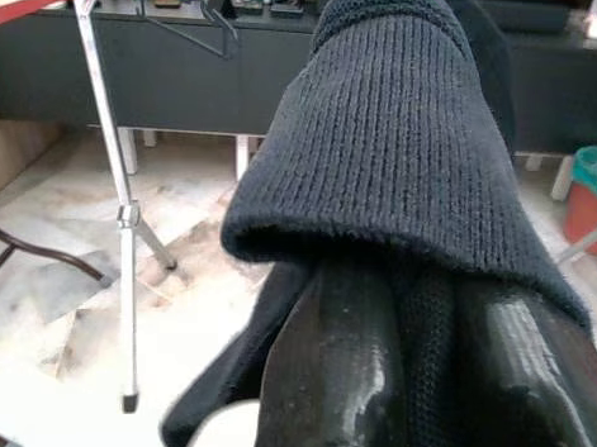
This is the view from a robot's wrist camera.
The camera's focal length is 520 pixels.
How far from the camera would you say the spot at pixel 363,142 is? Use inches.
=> approx. 3 inches
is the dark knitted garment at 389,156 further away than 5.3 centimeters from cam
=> yes
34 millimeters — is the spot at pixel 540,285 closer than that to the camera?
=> no
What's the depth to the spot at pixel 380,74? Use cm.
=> approx. 9 centimeters
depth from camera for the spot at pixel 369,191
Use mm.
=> approx. 69 millimeters
